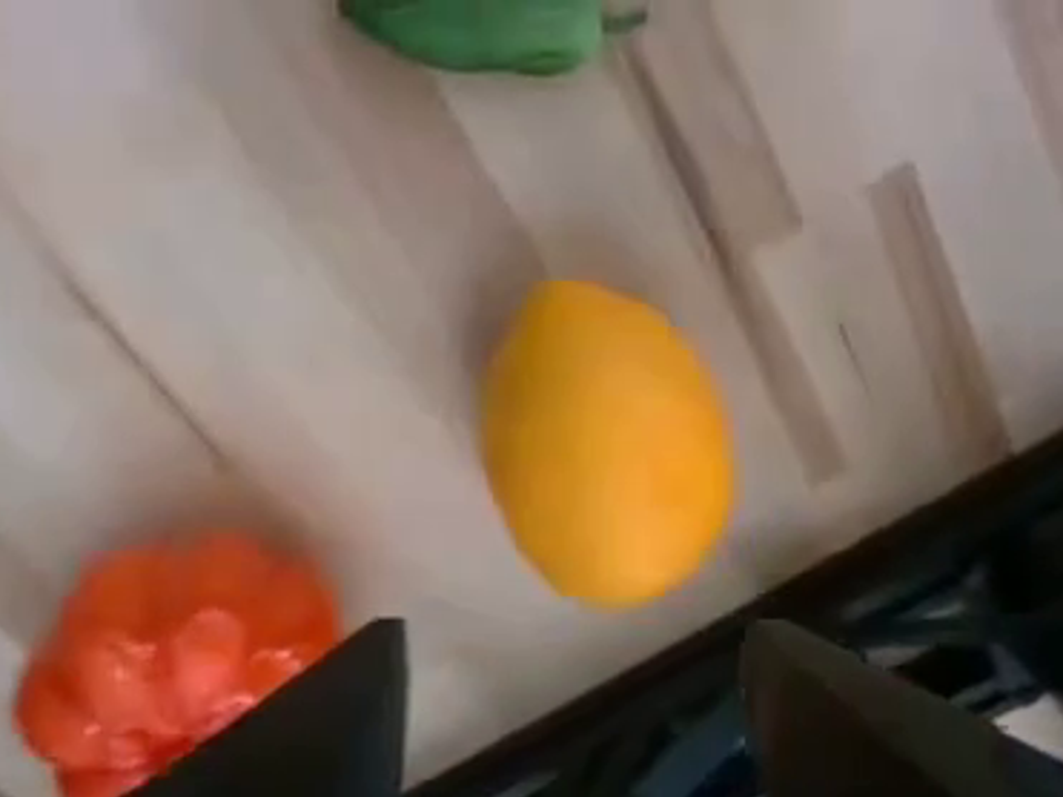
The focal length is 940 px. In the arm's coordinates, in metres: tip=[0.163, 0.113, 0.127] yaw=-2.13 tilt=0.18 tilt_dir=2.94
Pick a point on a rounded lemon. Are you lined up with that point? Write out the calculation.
Rounded lemon: pixel (600, 440)
Where the gripper would land: (532, 351)
Offset right in the image ≈ 0.012 m
Offset up in the image ≈ -0.014 m
Image right, in the arm's axes = (cos(yaw), sin(yaw)) = (cos(-2.13), sin(-2.13)) = (-0.531, -0.848)
Image up, in the arm's axes = (-sin(yaw), cos(yaw)) = (0.848, -0.531)
Move = offset right × image right + offset up × image up = 0.012 × (-0.531, -0.848) + (-0.014) × (0.848, -0.531) = (-0.018, -0.003) m
Target = tip + move = (0.163, 0.113) + (-0.018, -0.003) = (0.145, 0.110) m
Length of the move = √((-0.018)² + (-0.003)²) = 0.018 m
Lined up (within 0.02 m)? 0.018 < 0.02, so yes
